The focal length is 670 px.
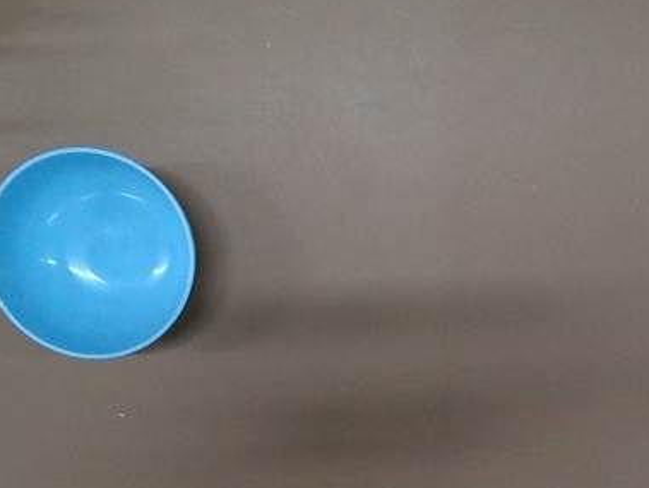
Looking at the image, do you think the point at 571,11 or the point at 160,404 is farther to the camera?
the point at 160,404

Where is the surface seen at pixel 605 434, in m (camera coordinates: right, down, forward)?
(0.212, 0.143, 0.473)

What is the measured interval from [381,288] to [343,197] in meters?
0.070

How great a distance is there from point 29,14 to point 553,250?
0.394 metres

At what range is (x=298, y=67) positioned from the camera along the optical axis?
47.1 centimetres

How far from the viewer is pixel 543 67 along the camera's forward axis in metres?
0.458

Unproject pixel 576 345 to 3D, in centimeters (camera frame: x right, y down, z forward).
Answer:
(18.6, 7.4, 47.0)

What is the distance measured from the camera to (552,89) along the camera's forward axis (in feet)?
1.506

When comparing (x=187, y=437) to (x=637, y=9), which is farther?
(x=187, y=437)

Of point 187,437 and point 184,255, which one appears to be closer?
point 184,255

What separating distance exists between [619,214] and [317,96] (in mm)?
229

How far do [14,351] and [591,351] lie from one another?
42.6 centimetres

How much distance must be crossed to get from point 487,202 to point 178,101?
225 mm

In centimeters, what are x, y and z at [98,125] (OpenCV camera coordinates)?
(-15.5, -8.0, 48.5)

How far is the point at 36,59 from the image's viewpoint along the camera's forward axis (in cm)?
48.4

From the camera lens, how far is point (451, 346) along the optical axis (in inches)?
18.79

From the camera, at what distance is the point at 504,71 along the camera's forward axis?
1.511 ft

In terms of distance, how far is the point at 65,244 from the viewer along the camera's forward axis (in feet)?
1.560

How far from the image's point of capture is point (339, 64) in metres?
0.469

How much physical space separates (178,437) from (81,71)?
26.8 centimetres

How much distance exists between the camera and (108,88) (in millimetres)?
482
